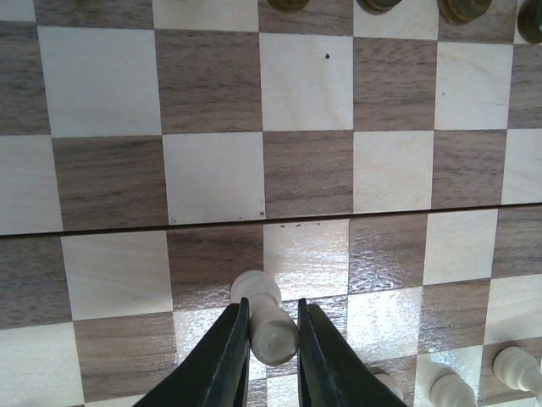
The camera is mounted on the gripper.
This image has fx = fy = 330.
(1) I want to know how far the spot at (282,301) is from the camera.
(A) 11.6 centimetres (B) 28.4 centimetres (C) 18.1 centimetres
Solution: A
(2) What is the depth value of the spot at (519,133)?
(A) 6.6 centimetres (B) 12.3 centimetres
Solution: B
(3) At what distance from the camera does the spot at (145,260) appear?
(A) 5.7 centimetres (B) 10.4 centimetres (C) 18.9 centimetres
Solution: B
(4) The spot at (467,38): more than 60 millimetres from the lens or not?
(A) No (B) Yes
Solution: B
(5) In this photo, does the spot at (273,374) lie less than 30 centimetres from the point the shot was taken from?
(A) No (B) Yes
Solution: B
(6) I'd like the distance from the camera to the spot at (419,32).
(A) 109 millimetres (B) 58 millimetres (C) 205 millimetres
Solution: A
